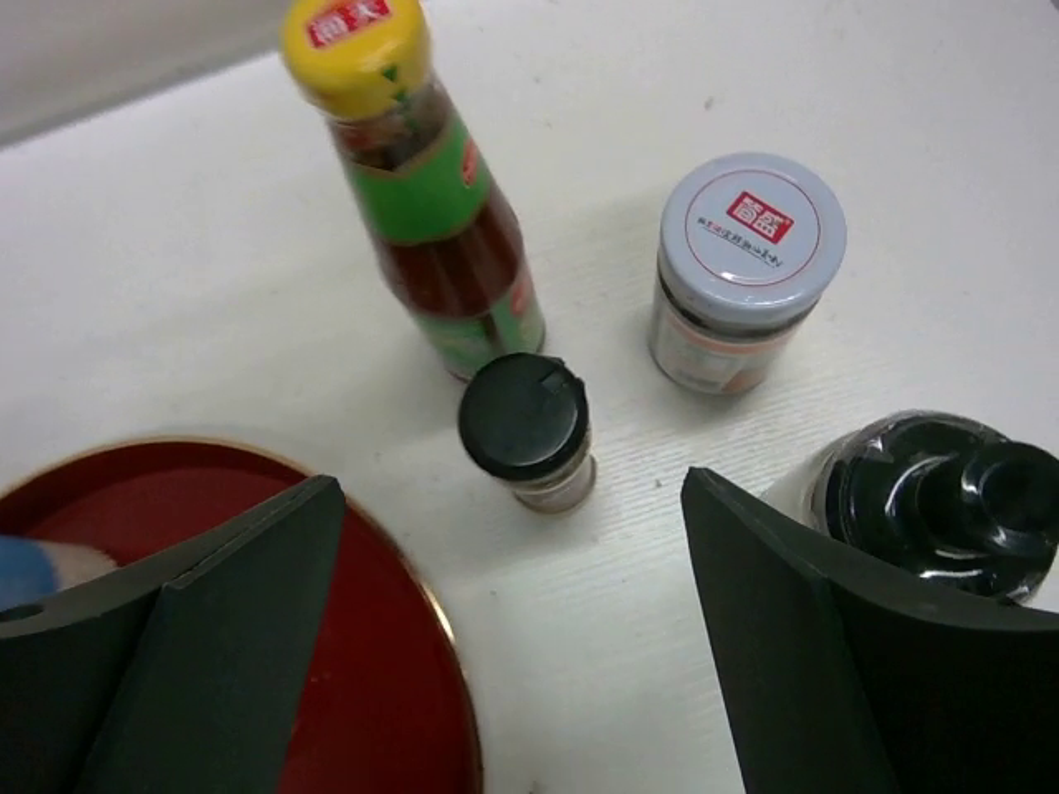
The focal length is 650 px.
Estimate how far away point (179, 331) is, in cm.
34.6
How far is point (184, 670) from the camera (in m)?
0.083
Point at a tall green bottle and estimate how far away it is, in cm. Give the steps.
Position in the image: (427, 189)
Edges: (357, 202), (476, 149)
Apparent size = sqrt((476 - 357)^2 + (202 - 149)^2) = 130 px
True size: about 3.7 cm
Distance = focal length * true size / apparent size = 650 * 3.7 / 130 = 18.5 cm
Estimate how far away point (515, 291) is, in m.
0.240
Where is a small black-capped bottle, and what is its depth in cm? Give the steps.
Position in the image: (527, 427)
Edges: (461, 441), (589, 426)
Apparent size = sqrt((589 - 461)^2 + (441 - 426)^2) = 129 px
True size: about 3.9 cm
Distance = focal length * true size / apparent size = 650 * 3.9 / 129 = 19.7 cm
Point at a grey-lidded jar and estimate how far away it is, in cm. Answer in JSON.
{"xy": [745, 270], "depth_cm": 21.6}
